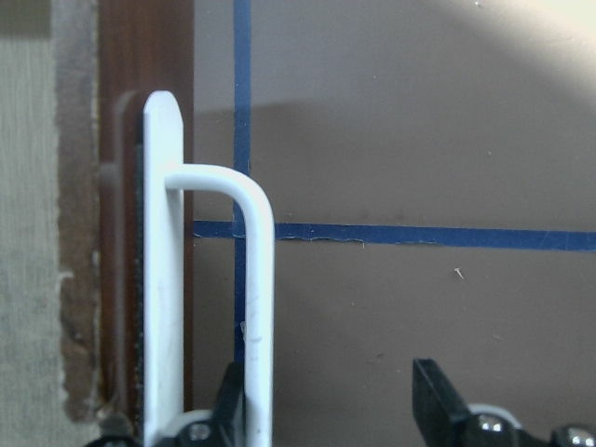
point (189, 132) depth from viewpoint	20.5 centimetres.
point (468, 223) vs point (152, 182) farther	Point (468, 223).
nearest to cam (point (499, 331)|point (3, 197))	Point (3, 197).
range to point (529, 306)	22.3 centimetres.
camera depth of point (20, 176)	15.2 centimetres.
